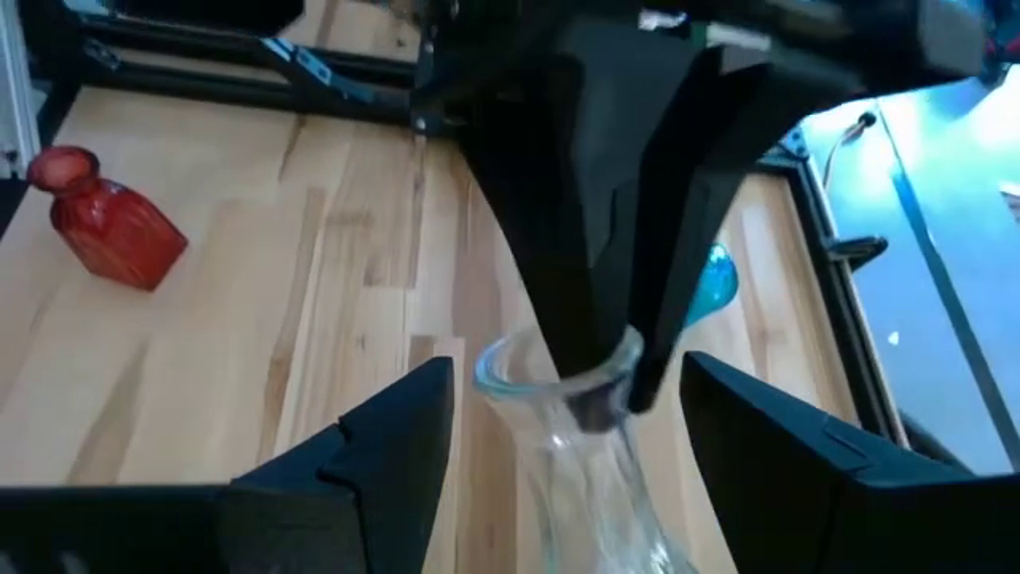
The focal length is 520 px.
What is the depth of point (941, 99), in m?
2.247
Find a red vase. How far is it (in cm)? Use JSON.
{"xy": [118, 231], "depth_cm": 35.5}
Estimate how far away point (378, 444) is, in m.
0.067
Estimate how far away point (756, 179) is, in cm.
58.3
